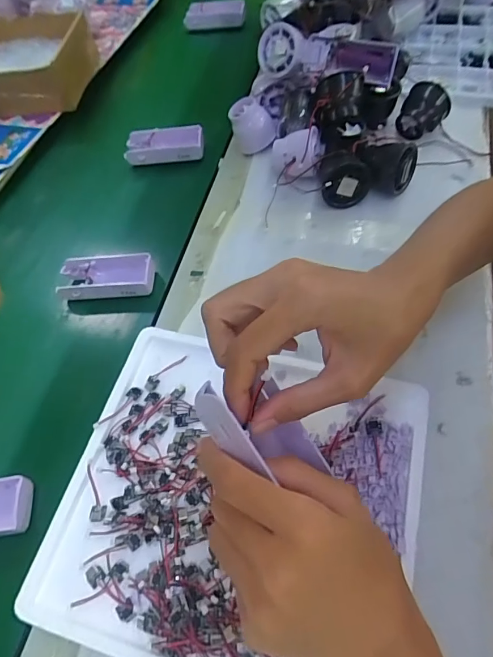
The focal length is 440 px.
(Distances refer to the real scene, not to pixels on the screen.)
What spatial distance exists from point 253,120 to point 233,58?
356 mm

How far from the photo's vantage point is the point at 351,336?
8.91 inches

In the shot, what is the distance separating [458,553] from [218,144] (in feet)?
1.83

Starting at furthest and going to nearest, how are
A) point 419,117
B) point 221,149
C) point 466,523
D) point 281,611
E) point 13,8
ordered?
point 13,8 → point 221,149 → point 419,117 → point 466,523 → point 281,611

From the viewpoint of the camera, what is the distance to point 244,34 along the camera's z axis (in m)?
0.79

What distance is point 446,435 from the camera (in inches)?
14.87

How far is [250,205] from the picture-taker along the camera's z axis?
531 millimetres

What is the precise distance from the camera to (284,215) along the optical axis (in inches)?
20.74

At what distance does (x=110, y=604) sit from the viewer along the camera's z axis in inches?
12.70

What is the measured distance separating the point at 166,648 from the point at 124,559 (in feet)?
0.22

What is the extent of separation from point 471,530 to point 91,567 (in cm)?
28.8

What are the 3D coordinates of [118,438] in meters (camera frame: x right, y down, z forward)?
(-0.111, 0.096, 0.387)

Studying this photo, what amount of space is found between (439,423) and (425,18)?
2.011ft

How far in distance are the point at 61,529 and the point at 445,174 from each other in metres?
0.54

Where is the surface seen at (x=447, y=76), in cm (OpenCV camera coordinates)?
(27.8, -34.7, 61.1)

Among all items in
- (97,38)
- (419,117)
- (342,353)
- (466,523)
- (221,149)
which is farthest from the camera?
(97,38)

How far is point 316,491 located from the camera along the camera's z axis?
0.22 metres

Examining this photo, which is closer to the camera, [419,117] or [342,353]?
[342,353]

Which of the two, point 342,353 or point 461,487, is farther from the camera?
point 461,487

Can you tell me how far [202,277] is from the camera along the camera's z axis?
1.641 ft

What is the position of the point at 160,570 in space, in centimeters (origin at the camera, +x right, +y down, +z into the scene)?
(-6.3, 17.7, 32.5)

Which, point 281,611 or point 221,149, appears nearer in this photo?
point 281,611

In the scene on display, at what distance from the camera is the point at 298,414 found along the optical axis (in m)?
0.23
